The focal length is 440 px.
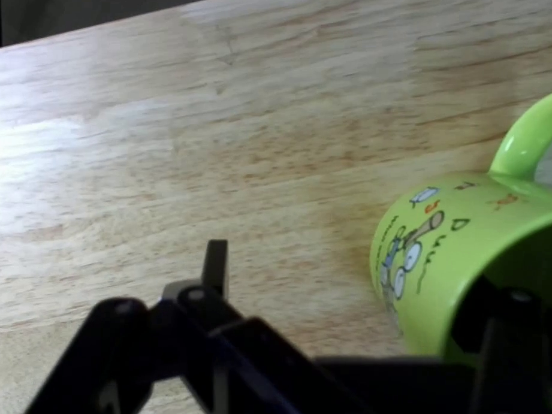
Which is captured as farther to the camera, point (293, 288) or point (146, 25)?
point (293, 288)

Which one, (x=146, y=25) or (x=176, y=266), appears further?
(x=176, y=266)

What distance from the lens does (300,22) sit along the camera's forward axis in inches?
7.81

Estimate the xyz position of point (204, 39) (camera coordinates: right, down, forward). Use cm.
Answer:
(-3.3, -7.7, 19.9)

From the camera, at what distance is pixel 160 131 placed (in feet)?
0.677

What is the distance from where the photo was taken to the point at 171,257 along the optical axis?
0.715ft

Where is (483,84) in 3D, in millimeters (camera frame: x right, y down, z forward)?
(92, -55, 204)

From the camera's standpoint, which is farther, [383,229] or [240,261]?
[240,261]

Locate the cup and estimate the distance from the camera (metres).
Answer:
(431,256), 0.147 metres

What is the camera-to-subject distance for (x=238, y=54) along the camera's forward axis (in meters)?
0.201

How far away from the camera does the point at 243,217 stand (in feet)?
0.704

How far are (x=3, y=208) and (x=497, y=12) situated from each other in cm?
24.8

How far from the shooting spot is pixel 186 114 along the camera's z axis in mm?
205

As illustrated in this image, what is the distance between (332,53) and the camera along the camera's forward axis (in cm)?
20.1

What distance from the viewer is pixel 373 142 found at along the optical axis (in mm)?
208

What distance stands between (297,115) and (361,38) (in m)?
0.043

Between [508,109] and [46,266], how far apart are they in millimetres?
235

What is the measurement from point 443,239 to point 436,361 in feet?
0.183
